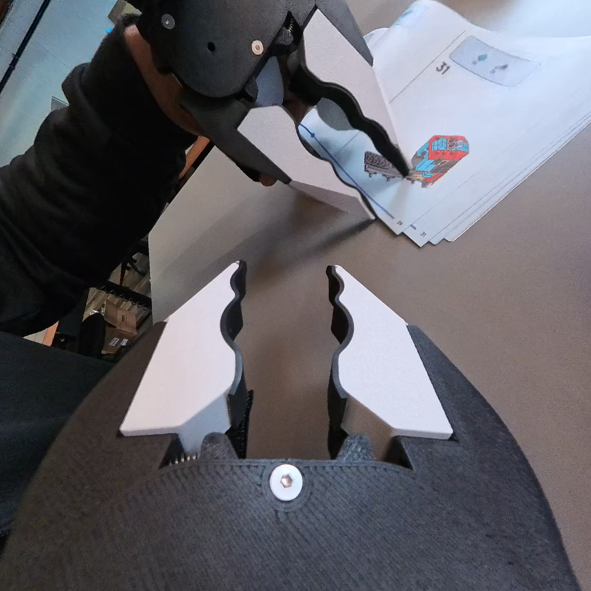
[request] Can you tell how far the point at (146, 117) is from the camera (cm)? Reply in plain English.
[reply] Close to 20.9 centimeters.
[request] Who's closer to the camera, the point at (28, 47) or the point at (71, 111)? Reply in plain English.
[reply] The point at (71, 111), I think.
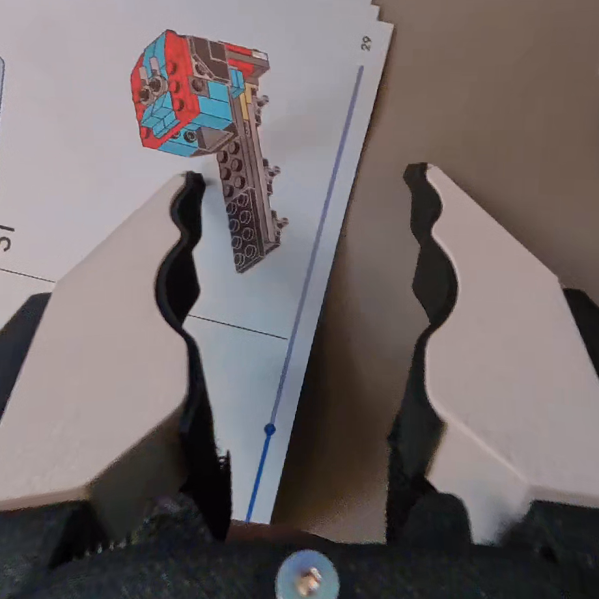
[request] Can you tell how far the point at (165, 443) is from the camera (cm)? Reply in plain English.
[reply] Close to 7.2 centimeters.
[request] Who's closer to the camera, the point at (397, 493) or the point at (168, 16)? Reply in plain English.
[reply] The point at (168, 16), I think.
